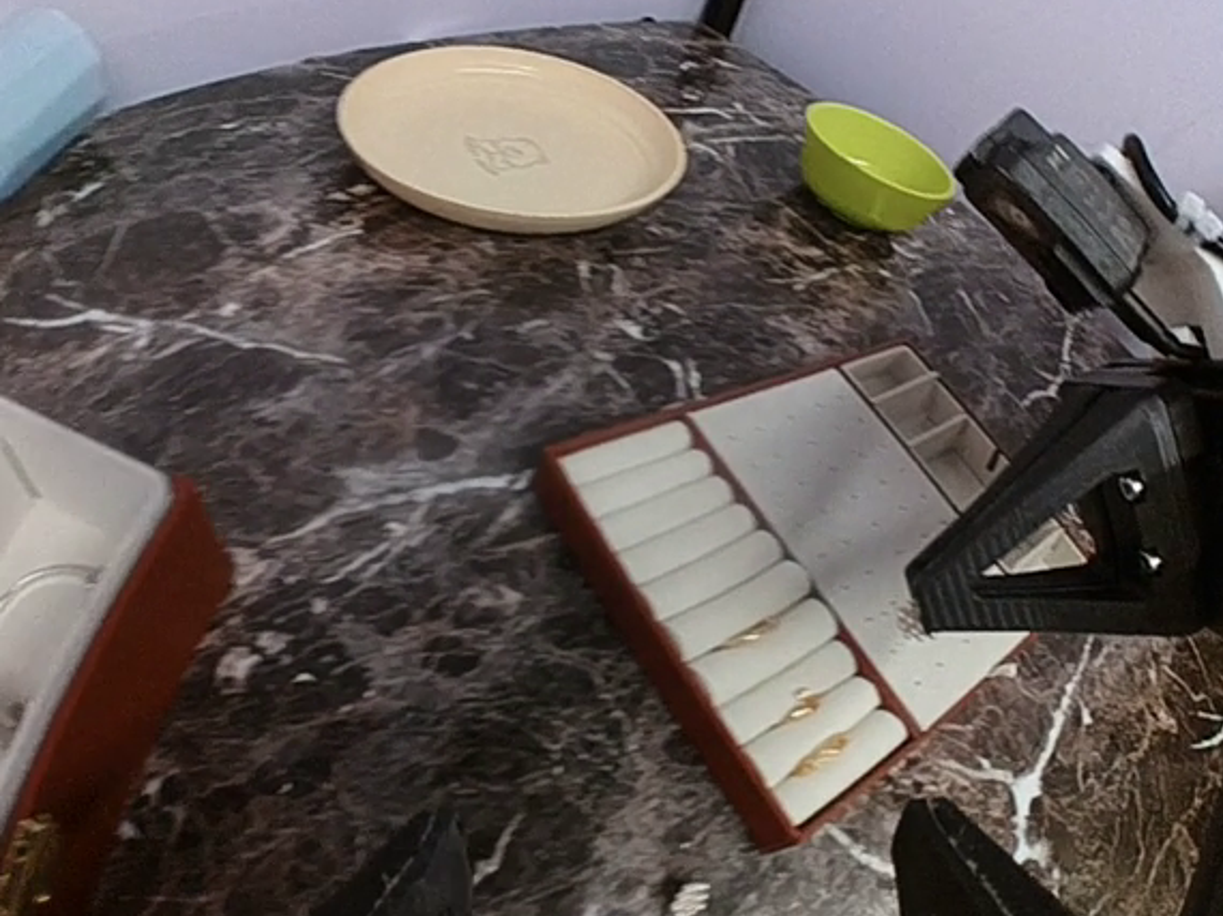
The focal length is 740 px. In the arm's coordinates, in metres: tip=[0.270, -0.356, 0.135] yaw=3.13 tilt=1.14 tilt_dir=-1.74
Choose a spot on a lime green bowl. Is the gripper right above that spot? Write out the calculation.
Lime green bowl: at (846, 164)
Going straight down, the gripper lands at: (545, 906)
Offset right in the picture ≈ 0.136 m
Offset up in the picture ≈ 0.389 m
Picture right, in the arm's axes = (cos(yaw), sin(yaw)) = (cos(3.13), sin(3.13)) = (-1.000, 0.012)
Picture up, in the arm's axes = (-sin(yaw), cos(yaw)) = (-0.012, -1.000)
Move = offset right × picture right + offset up × picture up = 0.136 × (-1.000, 0.012) + 0.389 × (-0.012, -1.000) = (-0.141, -0.387) m
Goal = tip + move = (0.270, -0.356) + (-0.141, -0.387) = (0.129, -0.743) m
Length of the move = √((-0.141)² + (-0.387)²) = 0.412 m
Lined up (within 0.02 m)? 0.412 ≥ 0.02, so no
